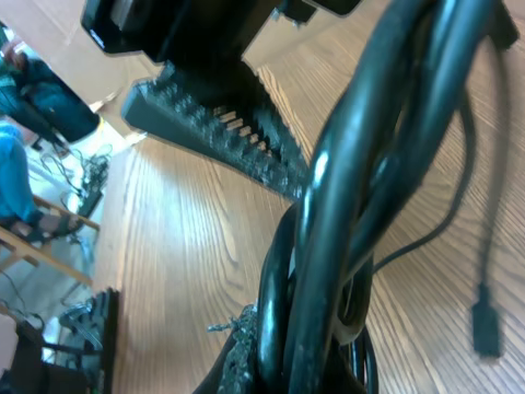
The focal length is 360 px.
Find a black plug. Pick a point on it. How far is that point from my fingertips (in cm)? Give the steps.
Where the fingertips would meet: pixel (293, 325), depth ~ 9.5 cm
Black plug: pixel (485, 313), depth ~ 32.9 cm
Forward = object depth - fingertip depth = 32.9 - 9.5 = 23.4 cm
Right of the fingertips ~ 17.9 cm
Down from the fingertips ~ 7.5 cm
Straight-line distance = sqrt(forward**2 + right**2 + down**2) = sqrt(23.4**2 + 17.9**2 + 7.5**2) = 30.4 cm
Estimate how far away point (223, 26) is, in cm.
15.1
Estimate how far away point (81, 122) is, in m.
3.239
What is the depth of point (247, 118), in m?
0.164
